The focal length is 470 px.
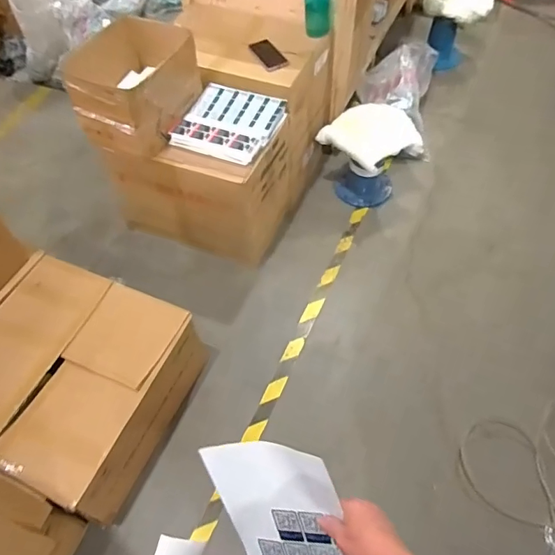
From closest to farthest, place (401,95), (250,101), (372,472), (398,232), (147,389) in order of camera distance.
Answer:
(147,389) < (372,472) < (250,101) < (398,232) < (401,95)

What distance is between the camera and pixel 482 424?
4.464 feet

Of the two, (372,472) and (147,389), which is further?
(372,472)

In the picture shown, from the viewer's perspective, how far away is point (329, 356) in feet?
5.126

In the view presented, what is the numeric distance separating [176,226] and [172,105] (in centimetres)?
46.9

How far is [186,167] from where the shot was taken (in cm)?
152.0

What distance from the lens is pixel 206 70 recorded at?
1.680 meters

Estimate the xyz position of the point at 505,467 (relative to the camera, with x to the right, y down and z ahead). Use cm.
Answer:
(63.3, 53.3, 131.2)

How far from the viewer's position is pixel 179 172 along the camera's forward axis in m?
1.530

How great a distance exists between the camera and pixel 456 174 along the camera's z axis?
86.75 inches

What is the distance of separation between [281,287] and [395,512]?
0.812 metres

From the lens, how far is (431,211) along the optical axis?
7.022 ft

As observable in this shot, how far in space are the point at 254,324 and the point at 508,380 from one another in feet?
2.759

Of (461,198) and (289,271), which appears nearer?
(289,271)

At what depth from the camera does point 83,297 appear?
1.377 m

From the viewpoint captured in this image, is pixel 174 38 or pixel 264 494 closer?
pixel 264 494

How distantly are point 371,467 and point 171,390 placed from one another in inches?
25.79

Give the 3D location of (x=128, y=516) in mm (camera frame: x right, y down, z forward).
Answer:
(-433, 694, 1281)

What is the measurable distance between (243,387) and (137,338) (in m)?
0.406

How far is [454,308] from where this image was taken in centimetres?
166.1

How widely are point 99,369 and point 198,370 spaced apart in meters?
0.362

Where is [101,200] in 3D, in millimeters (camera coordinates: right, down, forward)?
(-739, -320, 1956)

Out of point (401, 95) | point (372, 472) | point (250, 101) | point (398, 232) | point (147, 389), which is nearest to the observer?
point (147, 389)
